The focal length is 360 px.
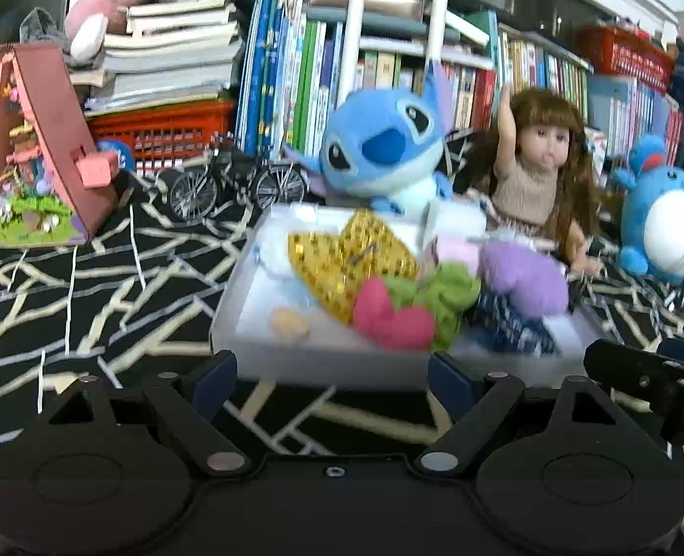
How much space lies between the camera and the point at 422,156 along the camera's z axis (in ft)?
1.221

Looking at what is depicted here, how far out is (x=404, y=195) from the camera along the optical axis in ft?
1.317

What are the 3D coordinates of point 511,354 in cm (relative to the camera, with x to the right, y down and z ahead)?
(11.7, 5.4, 23.0)

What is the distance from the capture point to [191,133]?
414mm

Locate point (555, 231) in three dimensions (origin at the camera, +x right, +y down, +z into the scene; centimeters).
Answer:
(28.5, -6.0, 42.4)

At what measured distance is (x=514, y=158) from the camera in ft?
1.362

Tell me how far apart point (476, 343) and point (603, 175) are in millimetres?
496

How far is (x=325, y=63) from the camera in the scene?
0.425 meters

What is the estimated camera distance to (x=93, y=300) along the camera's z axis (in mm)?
255

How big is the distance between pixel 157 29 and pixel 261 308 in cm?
39.6

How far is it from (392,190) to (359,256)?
0.137 metres

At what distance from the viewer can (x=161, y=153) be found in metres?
0.419

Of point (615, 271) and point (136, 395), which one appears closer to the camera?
point (136, 395)

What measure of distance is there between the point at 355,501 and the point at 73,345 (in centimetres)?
25.2

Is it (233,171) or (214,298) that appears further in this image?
(233,171)

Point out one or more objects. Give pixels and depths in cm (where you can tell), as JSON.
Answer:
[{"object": "round blue plush", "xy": [673, 223]}, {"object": "purple plush", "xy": [522, 277], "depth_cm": 25.0}, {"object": "toy bicycle", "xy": [234, 179], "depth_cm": 42.7}, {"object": "triangular toy house", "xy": [39, 155], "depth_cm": 28.1}, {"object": "dark blue patterned cloth", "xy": [513, 333], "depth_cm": 23.2}, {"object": "doll", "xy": [542, 170], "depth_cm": 40.0}]

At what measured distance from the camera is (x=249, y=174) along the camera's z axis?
1.409ft

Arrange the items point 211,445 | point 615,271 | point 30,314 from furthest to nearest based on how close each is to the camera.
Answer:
1. point 615,271
2. point 30,314
3. point 211,445
